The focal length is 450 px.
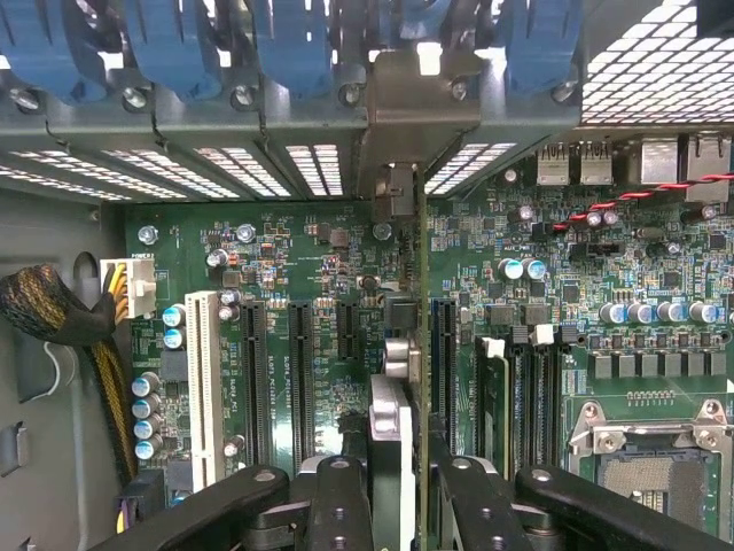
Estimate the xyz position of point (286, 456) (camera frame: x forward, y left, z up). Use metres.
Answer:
(0.198, 0.035, -0.077)

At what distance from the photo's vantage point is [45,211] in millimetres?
152

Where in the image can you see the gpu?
(396, 448)

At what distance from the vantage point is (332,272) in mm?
196

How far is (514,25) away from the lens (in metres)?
0.072

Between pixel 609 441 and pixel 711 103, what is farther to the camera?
pixel 609 441

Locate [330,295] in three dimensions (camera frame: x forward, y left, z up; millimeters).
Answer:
(196, 15, -6)

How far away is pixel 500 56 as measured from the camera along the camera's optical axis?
83mm

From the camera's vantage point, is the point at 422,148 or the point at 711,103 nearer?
the point at 422,148

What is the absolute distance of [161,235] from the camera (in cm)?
19.3

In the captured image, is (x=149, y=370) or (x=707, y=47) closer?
(x=707, y=47)

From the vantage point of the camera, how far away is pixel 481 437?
19.8 centimetres

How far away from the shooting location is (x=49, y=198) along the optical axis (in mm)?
154

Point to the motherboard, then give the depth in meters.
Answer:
[309,264], 0.195 meters

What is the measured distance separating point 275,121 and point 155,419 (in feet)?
0.522

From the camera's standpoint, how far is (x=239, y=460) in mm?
196

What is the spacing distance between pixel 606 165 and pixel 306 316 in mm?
137

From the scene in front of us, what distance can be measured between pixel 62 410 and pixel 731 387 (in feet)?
0.913
